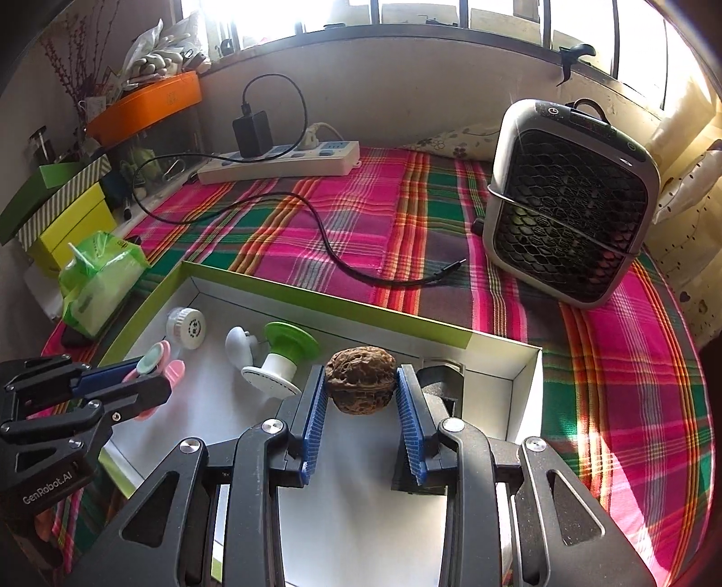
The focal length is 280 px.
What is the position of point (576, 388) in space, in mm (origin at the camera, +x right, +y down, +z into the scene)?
(136, 53, 129)

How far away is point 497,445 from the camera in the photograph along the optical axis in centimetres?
7.0

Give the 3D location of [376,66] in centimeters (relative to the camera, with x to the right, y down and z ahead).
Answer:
(2.8, -37.9, 32.5)

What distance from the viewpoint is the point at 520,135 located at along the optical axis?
12.0 cm

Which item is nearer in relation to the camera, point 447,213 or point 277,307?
point 277,307

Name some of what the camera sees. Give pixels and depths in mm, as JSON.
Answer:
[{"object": "grey mini fan", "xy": [571, 203], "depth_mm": 124}, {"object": "brown walnut", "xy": [359, 379], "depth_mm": 105}]

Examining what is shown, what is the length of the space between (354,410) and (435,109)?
1.469 feet

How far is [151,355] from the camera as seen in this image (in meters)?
0.123

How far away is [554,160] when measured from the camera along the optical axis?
4.52 inches

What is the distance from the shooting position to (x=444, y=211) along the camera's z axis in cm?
25.6

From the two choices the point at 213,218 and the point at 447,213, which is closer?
the point at 447,213

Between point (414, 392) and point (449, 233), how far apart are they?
0.175 meters

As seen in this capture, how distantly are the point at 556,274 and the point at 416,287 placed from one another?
4.04 inches

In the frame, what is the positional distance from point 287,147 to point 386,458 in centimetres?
40.5

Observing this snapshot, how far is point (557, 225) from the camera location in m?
0.138

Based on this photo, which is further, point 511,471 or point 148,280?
point 148,280

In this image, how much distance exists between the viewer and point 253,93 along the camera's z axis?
1.285 feet

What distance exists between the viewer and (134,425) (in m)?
0.128
